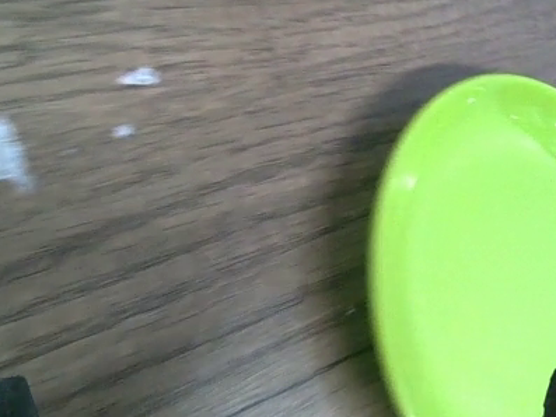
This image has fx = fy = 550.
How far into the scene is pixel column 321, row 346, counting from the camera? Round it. 6 inches, roughly.
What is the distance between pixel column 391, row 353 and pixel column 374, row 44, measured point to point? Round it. The distance is about 4 inches.
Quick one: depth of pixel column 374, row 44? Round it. Roughly 8 inches from the viewpoint.
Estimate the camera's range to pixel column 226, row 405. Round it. I'd estimate 6 inches.
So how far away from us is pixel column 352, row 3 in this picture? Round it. I'd say 7 inches.
